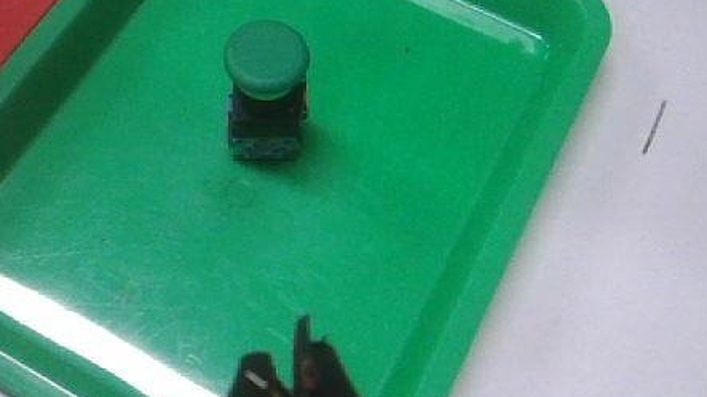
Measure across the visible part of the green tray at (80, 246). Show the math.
Actual span ≈ 25.6 cm
Edge pixels: (5, 65), (494, 288)
Span in the image = sqrt((494 - 5)^2 + (288 - 65)^2) = 537 px
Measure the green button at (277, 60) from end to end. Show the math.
Actual span ≈ 3.6 cm
Edge pixels: (225, 60), (308, 60)
Span in the image = 308 - 225 = 83 px
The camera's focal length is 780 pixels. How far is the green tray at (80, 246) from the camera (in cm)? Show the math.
Distance from the camera = focal length * actual span / span in the image = 780 * 25.6 / 537 = 37.2 cm
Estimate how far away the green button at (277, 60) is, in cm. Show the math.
Distance from the camera = focal length * actual span / span in the image = 780 * 3.6 / 83 = 33.8 cm
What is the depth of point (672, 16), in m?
0.46
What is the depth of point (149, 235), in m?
0.38
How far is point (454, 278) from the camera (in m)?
0.36
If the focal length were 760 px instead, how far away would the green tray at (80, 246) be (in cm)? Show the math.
Distance from the camera = focal length * actual span / span in the image = 760 * 25.6 / 537 = 36.2 cm
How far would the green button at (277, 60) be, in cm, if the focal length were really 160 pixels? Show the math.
Distance from the camera = focal length * actual span / span in the image = 160 * 3.6 / 83 = 6.9 cm
